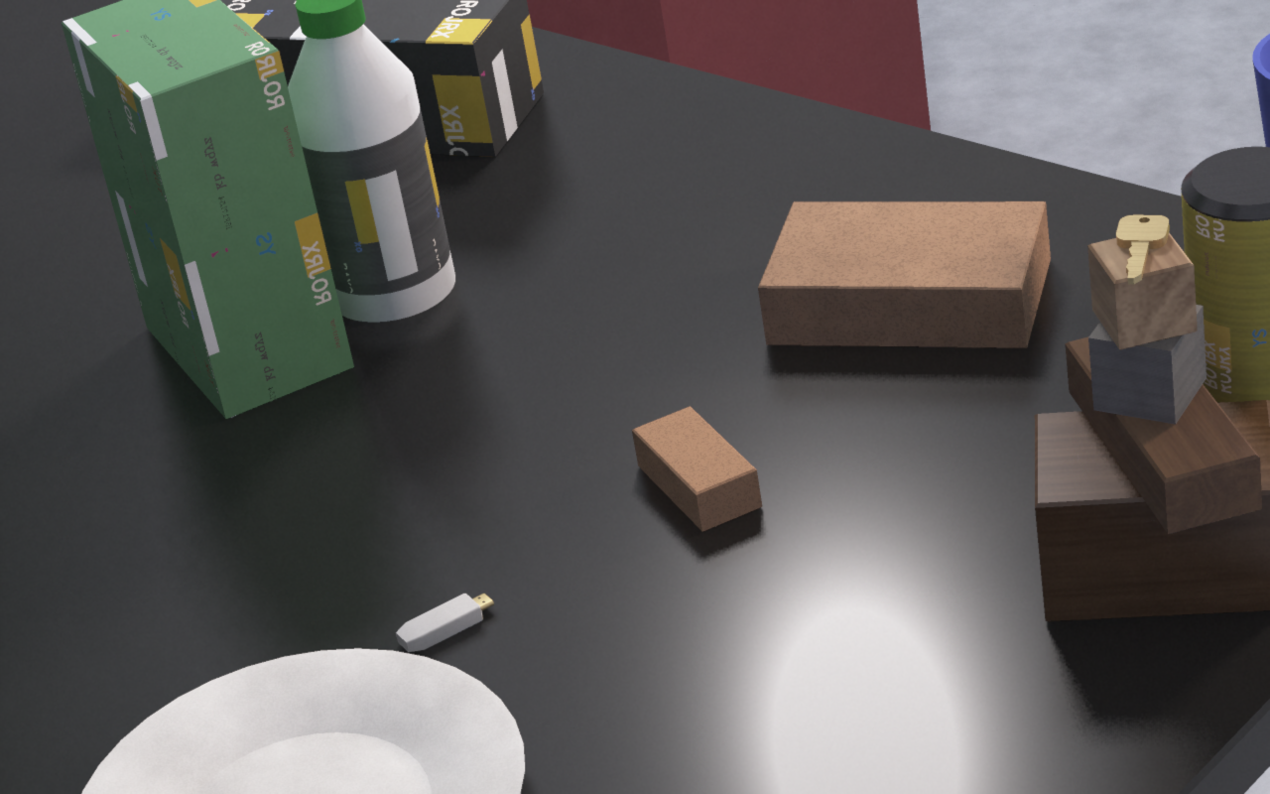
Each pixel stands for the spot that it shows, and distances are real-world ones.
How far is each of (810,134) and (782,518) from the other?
1.088ft

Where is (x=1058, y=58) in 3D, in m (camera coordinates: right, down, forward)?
(0.495, -0.396, 3.433)

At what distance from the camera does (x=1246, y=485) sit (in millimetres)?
1065

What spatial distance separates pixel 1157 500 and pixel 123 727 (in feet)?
1.355

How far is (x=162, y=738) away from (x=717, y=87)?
0.558 m

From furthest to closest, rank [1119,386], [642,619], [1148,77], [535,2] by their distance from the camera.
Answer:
[1148,77] → [535,2] → [642,619] → [1119,386]

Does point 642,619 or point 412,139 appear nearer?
point 642,619

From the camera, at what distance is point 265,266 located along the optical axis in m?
1.316

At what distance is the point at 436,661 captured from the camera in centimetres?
113.9

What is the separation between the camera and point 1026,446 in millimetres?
1229

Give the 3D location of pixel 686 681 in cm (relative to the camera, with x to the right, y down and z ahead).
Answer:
(2.0, 11.0, 113.1)

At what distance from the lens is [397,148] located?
135.2 centimetres

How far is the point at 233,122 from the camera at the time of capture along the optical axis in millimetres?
1277

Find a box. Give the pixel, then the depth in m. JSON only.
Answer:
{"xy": [697, 468], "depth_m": 1.215}

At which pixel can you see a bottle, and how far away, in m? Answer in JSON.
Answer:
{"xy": [368, 167], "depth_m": 1.349}

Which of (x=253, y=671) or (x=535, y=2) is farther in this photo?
(x=535, y=2)

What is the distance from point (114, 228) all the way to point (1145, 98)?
200.9cm

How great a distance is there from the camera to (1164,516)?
106.7cm

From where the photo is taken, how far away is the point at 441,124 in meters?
1.516
